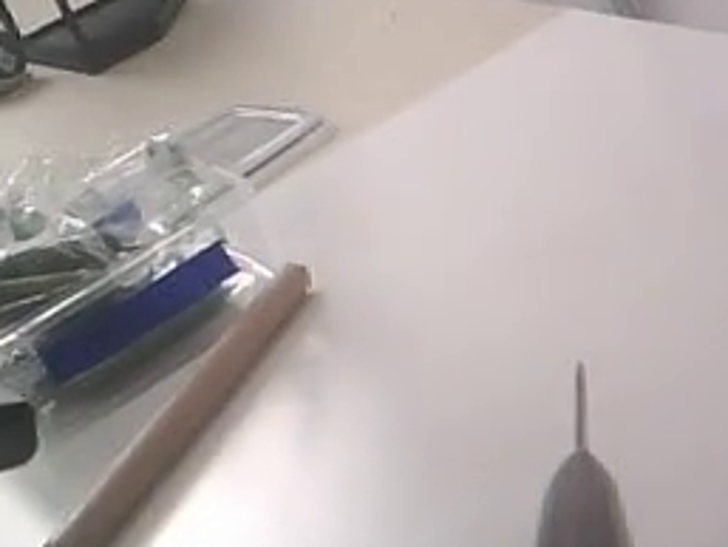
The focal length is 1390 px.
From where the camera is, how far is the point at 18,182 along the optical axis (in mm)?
1063

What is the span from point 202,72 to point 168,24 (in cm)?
21.9

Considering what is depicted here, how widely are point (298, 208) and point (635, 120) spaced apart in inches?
11.43

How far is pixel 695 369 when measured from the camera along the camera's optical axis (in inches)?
30.66

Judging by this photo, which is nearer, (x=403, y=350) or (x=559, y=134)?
(x=403, y=350)

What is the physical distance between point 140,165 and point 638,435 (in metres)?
0.44

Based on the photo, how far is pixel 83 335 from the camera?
1.00 m

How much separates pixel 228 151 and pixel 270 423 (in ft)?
1.60

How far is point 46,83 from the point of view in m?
1.76

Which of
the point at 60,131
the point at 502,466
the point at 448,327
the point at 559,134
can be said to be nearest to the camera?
the point at 502,466

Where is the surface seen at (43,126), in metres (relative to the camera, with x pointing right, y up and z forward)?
(-0.347, 0.159, 1.627)

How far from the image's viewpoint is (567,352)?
84.6 centimetres

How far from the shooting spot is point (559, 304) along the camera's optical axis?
89.7 cm

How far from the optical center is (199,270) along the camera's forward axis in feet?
3.32

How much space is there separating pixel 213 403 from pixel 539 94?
0.42m

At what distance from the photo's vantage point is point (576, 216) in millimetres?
988

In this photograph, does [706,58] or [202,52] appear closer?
[706,58]

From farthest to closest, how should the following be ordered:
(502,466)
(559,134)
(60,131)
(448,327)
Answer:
(60,131) > (559,134) > (448,327) > (502,466)

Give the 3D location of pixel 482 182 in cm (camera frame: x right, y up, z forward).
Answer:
(9.3, 7.1, 109.3)

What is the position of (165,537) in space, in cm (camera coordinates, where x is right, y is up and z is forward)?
(-11.7, -15.7, 84.4)

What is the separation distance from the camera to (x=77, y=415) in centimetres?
100.6

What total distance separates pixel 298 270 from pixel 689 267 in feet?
0.99
